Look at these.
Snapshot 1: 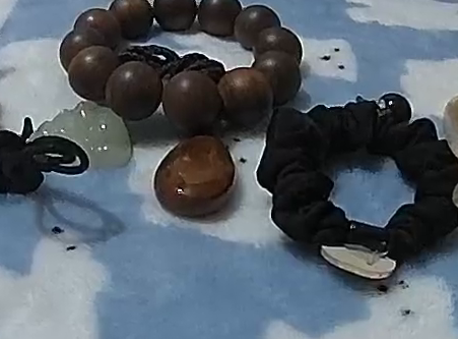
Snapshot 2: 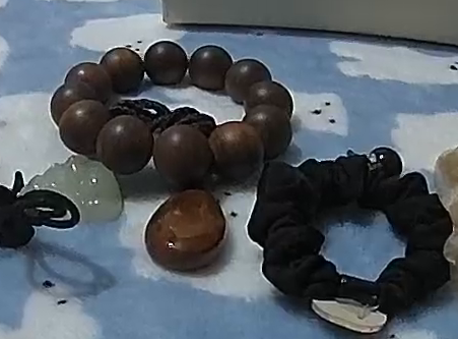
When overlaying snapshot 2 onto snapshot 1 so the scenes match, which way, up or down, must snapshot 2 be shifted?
up

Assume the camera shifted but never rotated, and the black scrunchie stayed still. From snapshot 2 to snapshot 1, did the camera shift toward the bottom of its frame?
yes

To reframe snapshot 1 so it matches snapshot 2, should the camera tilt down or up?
up

